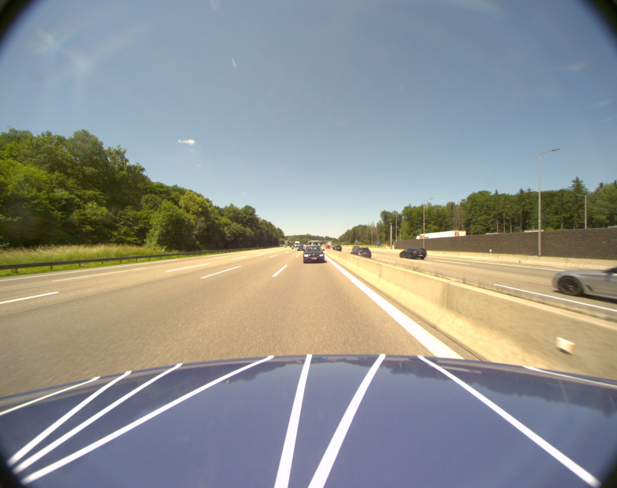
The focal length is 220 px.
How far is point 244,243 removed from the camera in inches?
3125

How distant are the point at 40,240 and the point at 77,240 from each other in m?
3.42

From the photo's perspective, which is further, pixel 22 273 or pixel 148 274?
pixel 22 273

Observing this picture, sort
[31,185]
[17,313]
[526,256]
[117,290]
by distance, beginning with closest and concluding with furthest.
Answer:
[17,313]
[117,290]
[526,256]
[31,185]

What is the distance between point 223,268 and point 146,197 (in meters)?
67.1

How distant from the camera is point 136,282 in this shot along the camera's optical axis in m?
10.6

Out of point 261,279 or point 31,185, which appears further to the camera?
point 31,185

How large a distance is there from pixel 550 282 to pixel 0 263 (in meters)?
35.9

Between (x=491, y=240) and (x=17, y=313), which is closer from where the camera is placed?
(x=17, y=313)

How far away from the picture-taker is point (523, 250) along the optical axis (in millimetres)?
27322

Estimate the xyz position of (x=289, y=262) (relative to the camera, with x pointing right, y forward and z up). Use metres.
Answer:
(-1.81, 19.66, -1.47)

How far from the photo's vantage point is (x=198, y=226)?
4741 cm

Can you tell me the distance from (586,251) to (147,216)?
6681 centimetres

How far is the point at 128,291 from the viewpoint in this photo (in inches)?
334

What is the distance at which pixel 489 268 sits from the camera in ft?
59.0

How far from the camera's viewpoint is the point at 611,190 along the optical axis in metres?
76.6

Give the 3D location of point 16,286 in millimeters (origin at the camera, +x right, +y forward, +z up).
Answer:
(-14344, 10581, -1929)

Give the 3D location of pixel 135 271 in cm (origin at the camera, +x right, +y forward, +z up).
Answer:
(-1253, 1558, -181)

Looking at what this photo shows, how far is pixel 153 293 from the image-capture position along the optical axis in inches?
317

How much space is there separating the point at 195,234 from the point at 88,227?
678 inches

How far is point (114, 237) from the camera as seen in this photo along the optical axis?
36599 mm

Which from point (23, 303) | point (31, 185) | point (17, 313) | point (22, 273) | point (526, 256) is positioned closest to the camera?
point (17, 313)

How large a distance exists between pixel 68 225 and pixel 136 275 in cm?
3018
